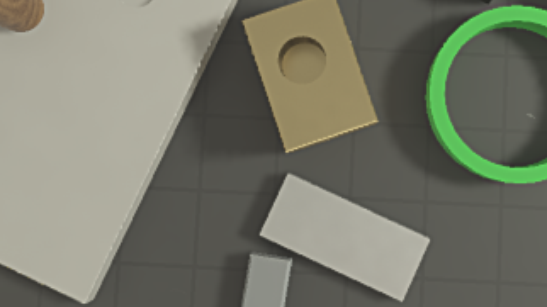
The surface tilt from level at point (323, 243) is 0°.
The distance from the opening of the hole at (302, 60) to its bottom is 27 millimeters.
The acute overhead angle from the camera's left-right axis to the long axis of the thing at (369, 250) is 25°.
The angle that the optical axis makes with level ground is 85°.
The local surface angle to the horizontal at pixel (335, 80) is 0°.
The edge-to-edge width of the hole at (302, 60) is 24 millimeters.
